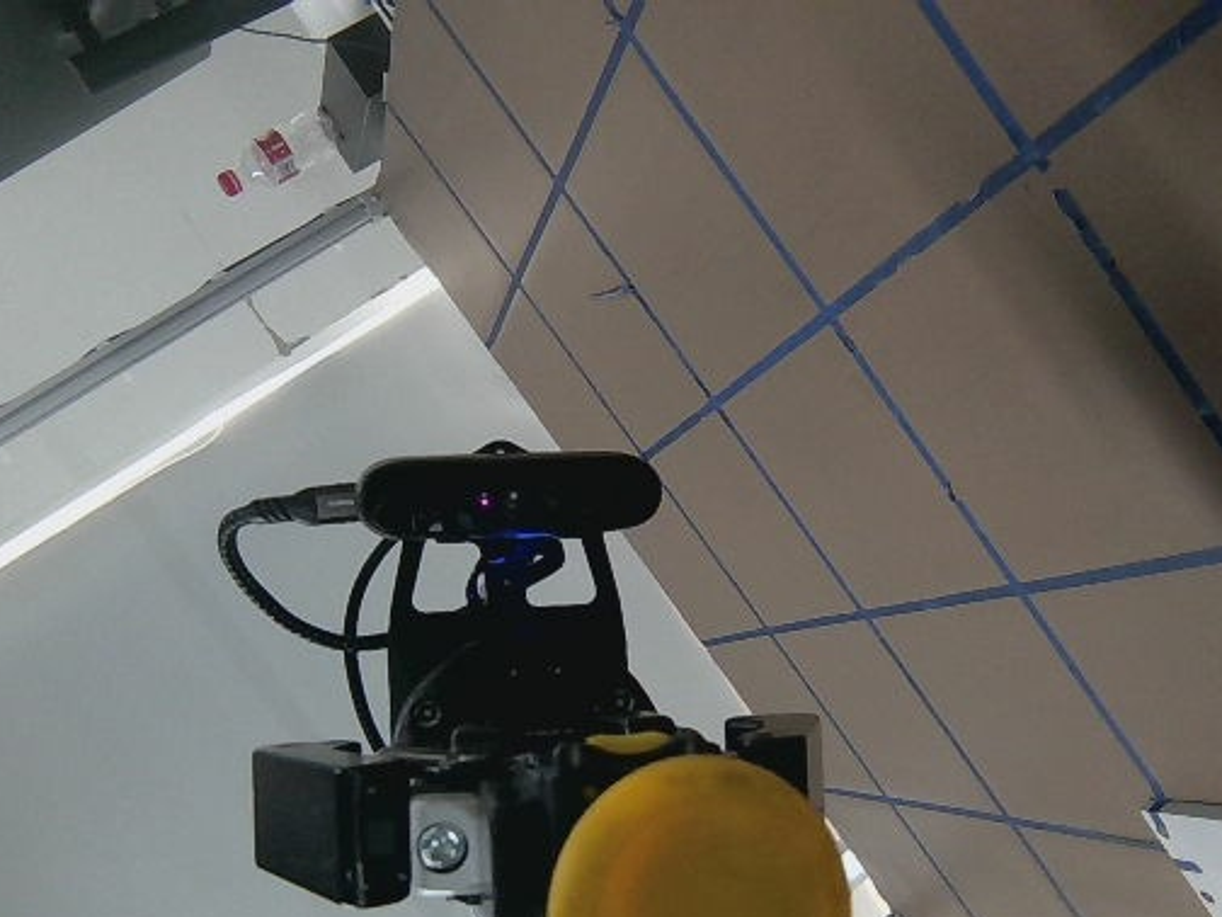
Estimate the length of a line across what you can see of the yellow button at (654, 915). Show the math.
True size ≈ 3.8 cm
Edge pixels: (549, 915), (849, 915)
Apparent size = 849 - 549 = 300 px
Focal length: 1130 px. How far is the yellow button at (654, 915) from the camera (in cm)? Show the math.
Depth = focal length * true size / apparent size = 1130 * 3.8 / 300 = 14.3 cm
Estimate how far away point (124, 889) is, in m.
2.291
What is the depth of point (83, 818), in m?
2.291
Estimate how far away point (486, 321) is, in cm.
139.8
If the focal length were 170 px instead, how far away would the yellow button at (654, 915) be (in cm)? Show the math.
Depth = focal length * true size / apparent size = 170 * 3.8 / 300 = 2.2 cm
